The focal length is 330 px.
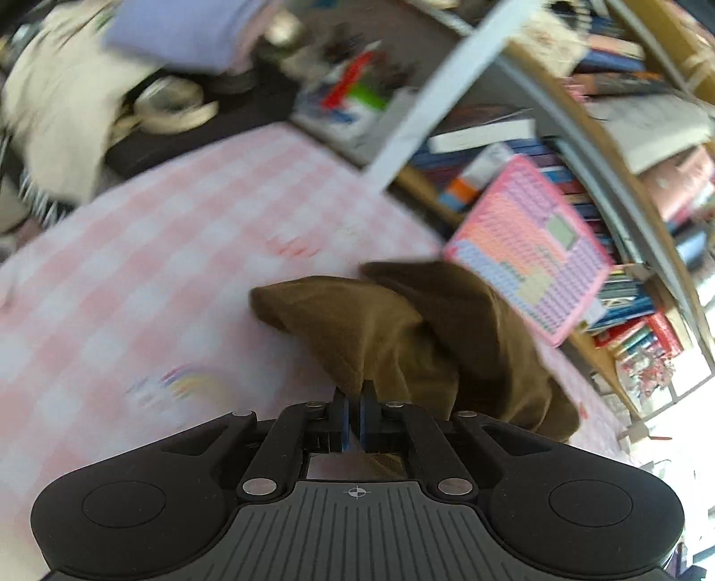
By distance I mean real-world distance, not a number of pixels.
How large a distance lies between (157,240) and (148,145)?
0.130 meters

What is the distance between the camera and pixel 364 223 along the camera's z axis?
43.1cm

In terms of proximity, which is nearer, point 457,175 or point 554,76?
point 554,76

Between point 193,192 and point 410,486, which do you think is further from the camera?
point 193,192

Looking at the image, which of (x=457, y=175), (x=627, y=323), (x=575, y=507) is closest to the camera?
(x=575, y=507)

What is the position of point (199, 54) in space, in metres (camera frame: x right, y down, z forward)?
(-0.178, -0.285, 0.263)

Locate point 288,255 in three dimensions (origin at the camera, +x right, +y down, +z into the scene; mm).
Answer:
(-68, -51, 319)

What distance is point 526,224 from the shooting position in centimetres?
48.4

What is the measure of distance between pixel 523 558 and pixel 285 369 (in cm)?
22.5

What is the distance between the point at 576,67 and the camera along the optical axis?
34.0 centimetres

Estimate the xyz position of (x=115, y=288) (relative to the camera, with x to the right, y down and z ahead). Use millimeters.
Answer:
(-180, -15, 199)

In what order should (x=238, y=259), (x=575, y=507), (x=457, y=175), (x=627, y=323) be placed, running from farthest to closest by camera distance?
(x=627, y=323)
(x=457, y=175)
(x=238, y=259)
(x=575, y=507)

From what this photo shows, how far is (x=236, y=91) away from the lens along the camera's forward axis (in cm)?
35.5

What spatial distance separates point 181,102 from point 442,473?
431 millimetres

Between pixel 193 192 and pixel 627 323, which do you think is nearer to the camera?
pixel 193 192

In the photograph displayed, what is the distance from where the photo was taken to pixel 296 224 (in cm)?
35.1

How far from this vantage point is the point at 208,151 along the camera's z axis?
34.2 cm

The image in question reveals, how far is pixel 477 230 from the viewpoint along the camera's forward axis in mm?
485

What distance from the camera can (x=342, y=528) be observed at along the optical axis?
0.160 ft

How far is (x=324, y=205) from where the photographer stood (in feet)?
1.322

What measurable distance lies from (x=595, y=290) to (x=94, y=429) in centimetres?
73.6

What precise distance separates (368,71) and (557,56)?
370 millimetres

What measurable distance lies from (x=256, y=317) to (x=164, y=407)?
0.105m
